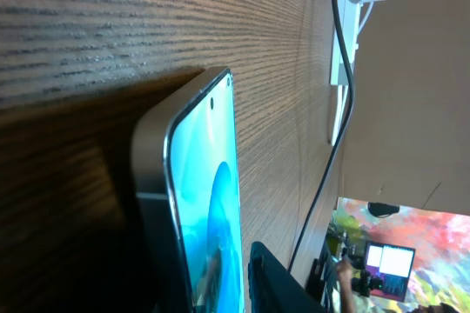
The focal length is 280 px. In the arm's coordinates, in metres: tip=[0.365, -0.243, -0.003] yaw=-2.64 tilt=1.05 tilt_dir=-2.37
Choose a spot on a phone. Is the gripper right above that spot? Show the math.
Phone: pixel (184, 153)
Going straight down, the gripper lands at: (210, 256)
Offset right in the image ≈ -0.028 m
Offset up in the image ≈ 0.042 m
Image right, in the arm's axes = (cos(yaw), sin(yaw)) = (cos(-2.64), sin(-2.64)) = (-0.877, -0.481)
Image up, in the arm's axes = (-sin(yaw), cos(yaw)) = (0.481, -0.877)
Move = offset right · image right + offset up · image up = -0.028 · (-0.877, -0.481) + 0.042 · (0.481, -0.877) = (0.045, -0.023) m
New position = tip + move = (0.365, -0.243) + (0.045, -0.023) = (0.410, -0.266) m
Distance to move = √(0.045² + (-0.023)²) = 0.051 m
Lined up (within 0.02 m)? 0.051 ≥ 0.02, so no
